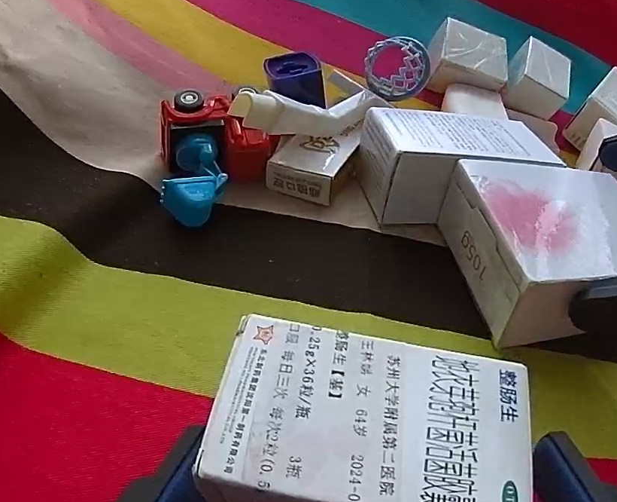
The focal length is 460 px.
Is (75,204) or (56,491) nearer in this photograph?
(56,491)

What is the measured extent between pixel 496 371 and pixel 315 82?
0.532 ft

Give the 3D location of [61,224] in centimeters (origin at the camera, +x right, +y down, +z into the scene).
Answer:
(-9.4, -1.2, 15.8)

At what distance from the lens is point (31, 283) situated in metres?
0.143

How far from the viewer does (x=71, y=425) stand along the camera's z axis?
0.390 feet

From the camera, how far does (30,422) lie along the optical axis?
117 millimetres

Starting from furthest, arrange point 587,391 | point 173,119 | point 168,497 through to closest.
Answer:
point 173,119 > point 587,391 > point 168,497

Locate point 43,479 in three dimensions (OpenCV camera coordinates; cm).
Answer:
(-7.9, 6.1, 10.6)

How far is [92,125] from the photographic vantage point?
0.189 m

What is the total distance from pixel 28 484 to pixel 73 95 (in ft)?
0.513

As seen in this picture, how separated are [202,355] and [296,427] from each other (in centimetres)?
6.3

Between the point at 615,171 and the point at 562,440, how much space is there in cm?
17.9

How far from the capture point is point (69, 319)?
0.146m

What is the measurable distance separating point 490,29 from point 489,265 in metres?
0.225

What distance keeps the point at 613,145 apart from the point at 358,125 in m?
0.126

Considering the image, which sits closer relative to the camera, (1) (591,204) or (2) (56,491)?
(2) (56,491)

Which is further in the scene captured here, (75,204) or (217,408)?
(75,204)

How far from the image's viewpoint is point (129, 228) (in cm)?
17.8

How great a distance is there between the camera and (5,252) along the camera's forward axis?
139mm

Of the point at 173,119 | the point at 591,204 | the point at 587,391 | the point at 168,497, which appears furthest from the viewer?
the point at 173,119

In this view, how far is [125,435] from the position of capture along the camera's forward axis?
0.390 ft

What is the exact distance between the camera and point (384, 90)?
21.3 centimetres

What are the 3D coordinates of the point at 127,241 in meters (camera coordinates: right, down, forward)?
(-0.071, -0.005, 0.173)
